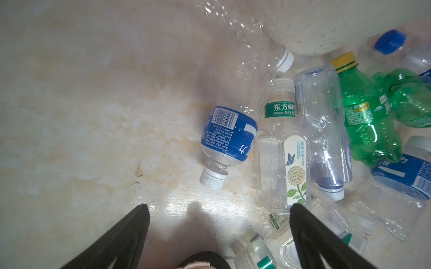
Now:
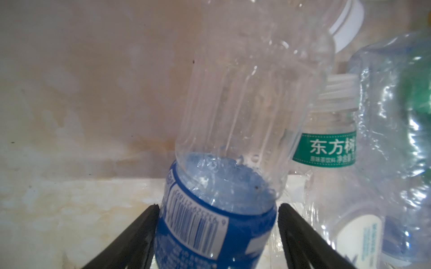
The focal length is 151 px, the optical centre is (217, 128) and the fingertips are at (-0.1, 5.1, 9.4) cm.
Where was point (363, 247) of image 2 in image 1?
[297, 151]
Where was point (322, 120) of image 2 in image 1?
[278, 96]
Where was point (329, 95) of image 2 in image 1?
[280, 85]
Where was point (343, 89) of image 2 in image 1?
[286, 83]
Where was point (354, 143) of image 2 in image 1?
[292, 107]
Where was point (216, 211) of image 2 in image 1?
[234, 111]
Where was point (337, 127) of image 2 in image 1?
[284, 98]
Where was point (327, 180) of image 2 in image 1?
[281, 121]
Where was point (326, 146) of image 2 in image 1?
[280, 106]
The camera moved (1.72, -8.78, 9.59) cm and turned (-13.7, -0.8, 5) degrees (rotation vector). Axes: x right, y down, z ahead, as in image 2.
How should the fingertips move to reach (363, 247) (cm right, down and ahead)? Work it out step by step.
Match in image 1: (297, 151)
Lens distortion: small
With the camera's turn undone = (297, 151) rotated by (13.7, 0.8, -5) degrees = (300, 108)
Parallax in y = 108 - 247 = -139 px
Pixels from centre = 108 - 128 = -20 px
Depth = (focal length * move down - pixels from centre * move ahead) / parallax = (151 * (-8.78) - (-20) * 9.59) / (-139) = (-1325.78 - (-191.8)) / (-139) = -1133.98 / (-139) = 8.2 cm
Right of the camera: about 7.9 cm
Down from the camera: about 6.1 cm
Offset = (right, down, depth) - fingertips = (7.9, 6.1, 8.2) - (-0.1, 5.1, 9.4) = (8.0, 1.0, -1.2) cm
Is that point where the fingertips would close? no
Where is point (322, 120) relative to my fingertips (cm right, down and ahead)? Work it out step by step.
Match in image 1: (278, 96)
Lens distortion: small
With the camera's turn undone = (278, 96) rotated by (13.7, 0.8, -5) degrees = (281, 49)
Parallax in y = 49 - 120 = -71 px
Pixels from centre = 49 - 128 = -79 px
Depth = (focal length * move down - pixels from centre * move ahead) / parallax = (151 * (-8.78) - (-79) * 9.59) / (-71) = (-1325.78 - (-757.61)) / (-71) = -568.17 / (-71) = 8.0 cm
Right of the camera = (x - centre x) * depth / focal length = (322 - 217) * 8.0 / 151 = 5.6 cm
Down from the camera = (y - centre y) * depth / focal length = (120 - 128) * 8.0 / 151 = -0.4 cm
Offset = (right, down, depth) - fingertips = (5.6, -0.4, 8.0) - (-0.1, 5.1, 9.4) = (5.7, -5.5, -1.4) cm
Is that point where the fingertips would close? no
